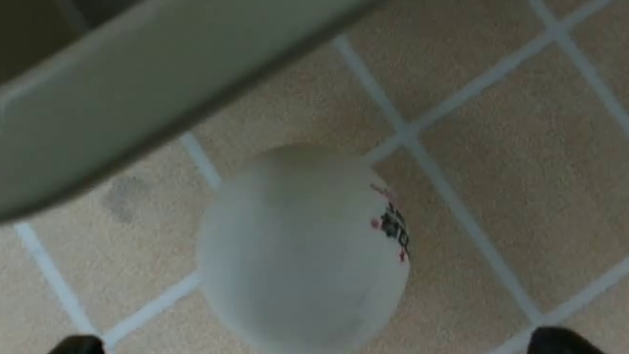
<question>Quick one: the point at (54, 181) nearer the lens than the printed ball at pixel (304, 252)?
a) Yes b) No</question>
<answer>a) Yes</answer>
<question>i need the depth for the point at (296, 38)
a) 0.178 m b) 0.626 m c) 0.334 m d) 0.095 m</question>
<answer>d) 0.095 m</answer>
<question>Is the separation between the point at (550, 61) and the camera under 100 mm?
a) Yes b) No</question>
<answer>b) No</answer>
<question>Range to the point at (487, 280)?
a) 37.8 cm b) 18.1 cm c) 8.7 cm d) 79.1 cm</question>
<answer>b) 18.1 cm</answer>
